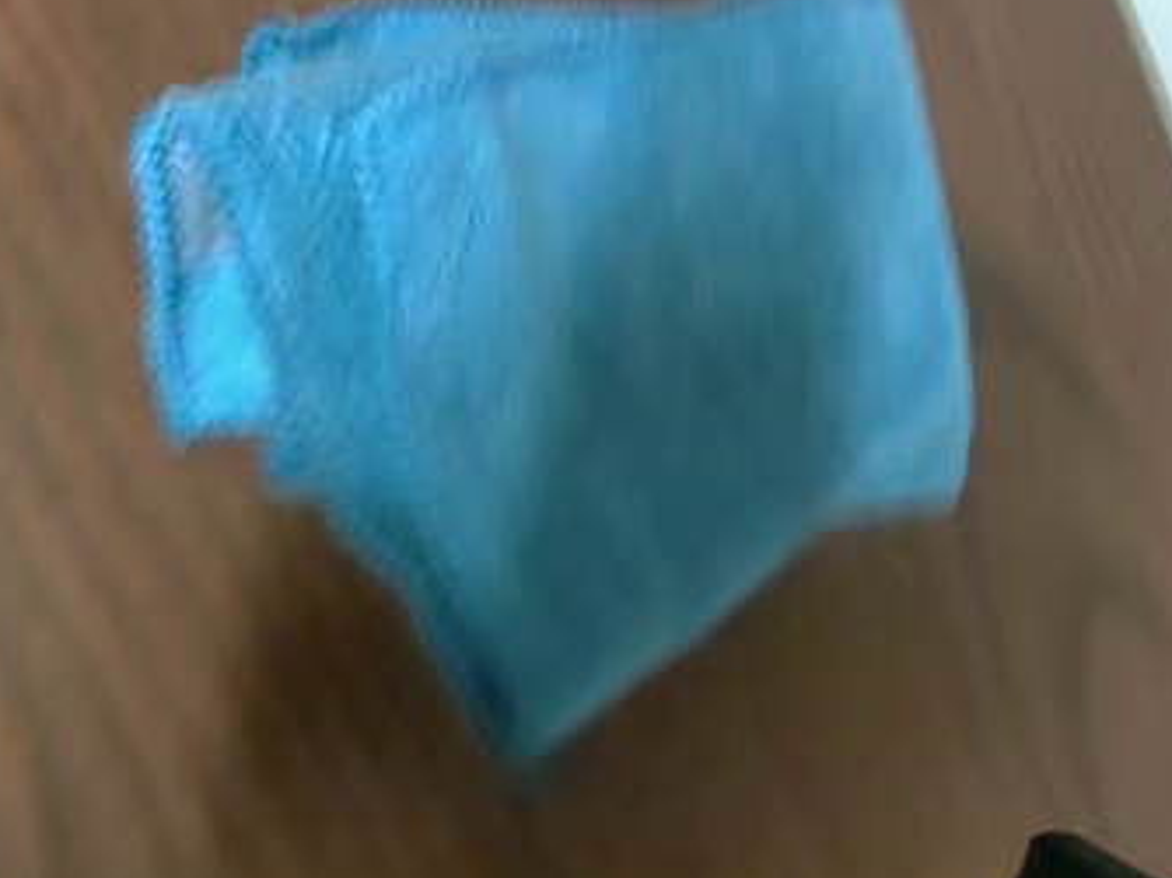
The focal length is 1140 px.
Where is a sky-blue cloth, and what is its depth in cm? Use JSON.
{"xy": [575, 334], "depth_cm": 19.1}
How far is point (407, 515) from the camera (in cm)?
17.7
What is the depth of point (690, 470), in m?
0.20
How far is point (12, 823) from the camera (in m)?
0.20
